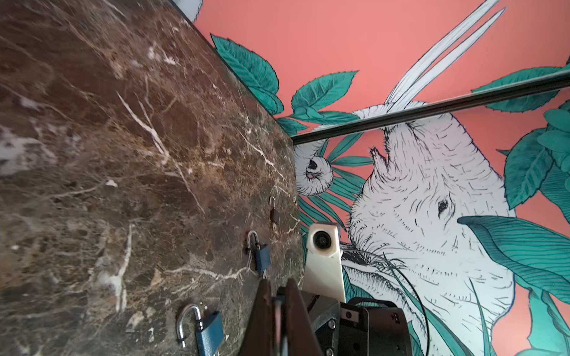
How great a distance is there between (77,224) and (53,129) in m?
0.07

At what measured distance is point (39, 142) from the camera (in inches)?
5.82

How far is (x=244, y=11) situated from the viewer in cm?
35.9

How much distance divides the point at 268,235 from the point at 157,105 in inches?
13.80

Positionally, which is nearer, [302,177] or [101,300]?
[101,300]

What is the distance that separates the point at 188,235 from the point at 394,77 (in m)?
0.64

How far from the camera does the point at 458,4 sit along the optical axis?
0.40 m

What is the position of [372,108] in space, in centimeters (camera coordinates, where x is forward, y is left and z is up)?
(73.6, -30.8, 23.2)

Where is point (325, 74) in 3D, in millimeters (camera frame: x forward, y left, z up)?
(548, -106, 258)

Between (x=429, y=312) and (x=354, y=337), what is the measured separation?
0.65m

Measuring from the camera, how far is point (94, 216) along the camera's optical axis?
175 mm

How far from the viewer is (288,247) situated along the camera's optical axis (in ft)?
2.04

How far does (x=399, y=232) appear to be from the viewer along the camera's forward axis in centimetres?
73.4

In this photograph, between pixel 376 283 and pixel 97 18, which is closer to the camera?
pixel 97 18

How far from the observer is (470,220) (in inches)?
26.46

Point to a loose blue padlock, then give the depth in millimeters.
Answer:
(209, 332), 267 millimeters

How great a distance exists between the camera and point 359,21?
407 mm

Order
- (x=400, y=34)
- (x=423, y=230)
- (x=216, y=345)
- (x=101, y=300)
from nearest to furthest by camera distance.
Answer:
(x=101, y=300)
(x=216, y=345)
(x=400, y=34)
(x=423, y=230)
